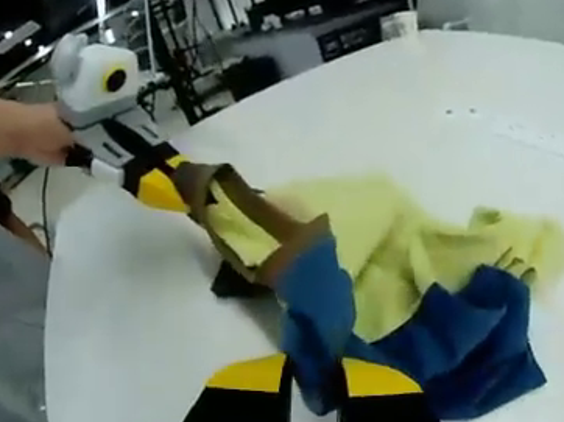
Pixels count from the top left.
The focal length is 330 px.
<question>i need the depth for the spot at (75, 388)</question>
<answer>227 mm</answer>
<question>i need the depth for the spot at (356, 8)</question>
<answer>2199 mm</answer>
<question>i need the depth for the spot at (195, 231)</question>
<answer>363 mm</answer>
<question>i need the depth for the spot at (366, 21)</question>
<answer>2105 mm</answer>
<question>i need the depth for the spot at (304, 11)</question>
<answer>2525 mm</answer>
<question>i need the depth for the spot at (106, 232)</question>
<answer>440 mm</answer>
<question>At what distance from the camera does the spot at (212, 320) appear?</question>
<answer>252 mm</answer>
